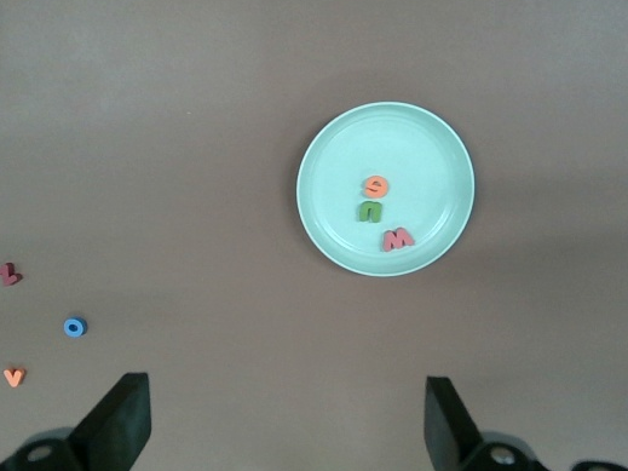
* **offset from gripper axis to the green plate located at [344, 166]:** 1.5 inches right and 2.9 inches up
* **fingertips to the green plate located at [344, 166] along approach axis:** 15.0 inches
